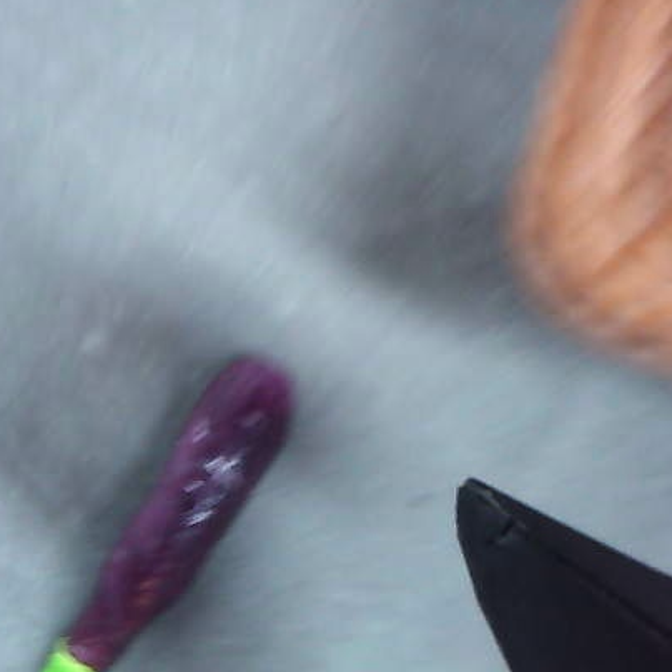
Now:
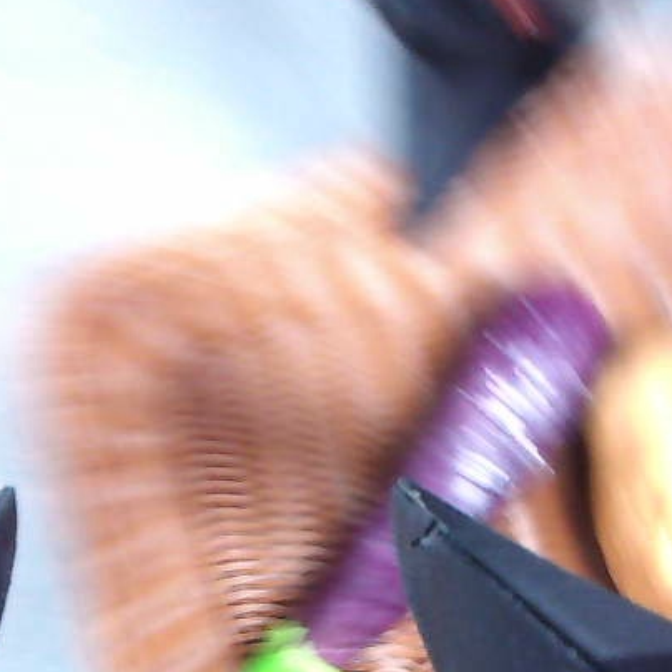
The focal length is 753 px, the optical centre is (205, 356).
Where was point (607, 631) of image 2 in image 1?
on the gripper
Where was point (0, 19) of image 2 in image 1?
out of view
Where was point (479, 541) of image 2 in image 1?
on the gripper
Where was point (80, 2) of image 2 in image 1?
out of view
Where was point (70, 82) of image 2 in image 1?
out of view
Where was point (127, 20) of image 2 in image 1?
out of view
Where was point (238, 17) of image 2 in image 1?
out of view
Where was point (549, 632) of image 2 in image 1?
on the gripper
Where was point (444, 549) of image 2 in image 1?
on the gripper
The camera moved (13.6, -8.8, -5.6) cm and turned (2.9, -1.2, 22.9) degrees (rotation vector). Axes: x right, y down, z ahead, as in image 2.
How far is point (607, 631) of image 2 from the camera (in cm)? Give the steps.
In image 1: it moves with the camera, so can't triangulate
Depth by eye ≈ 7.0 cm
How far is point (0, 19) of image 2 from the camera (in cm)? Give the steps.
In image 1: out of view, so can't triangulate
Depth by eye ≈ 50.3 cm
